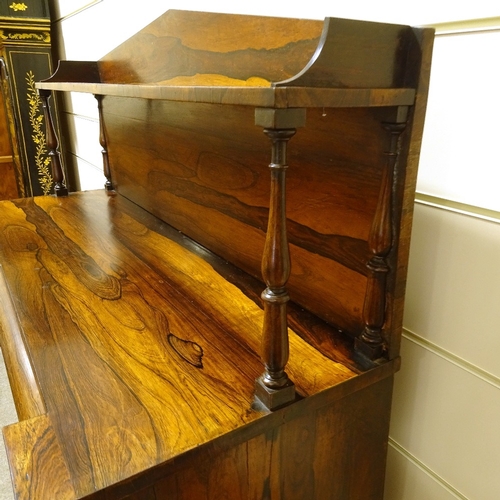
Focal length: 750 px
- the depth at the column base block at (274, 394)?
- Roughly 923 millimeters.
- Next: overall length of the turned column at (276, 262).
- Roughly 355 millimeters.
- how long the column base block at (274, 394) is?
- Roughly 49 millimeters.
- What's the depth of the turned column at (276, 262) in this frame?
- Roughly 882 millimeters.
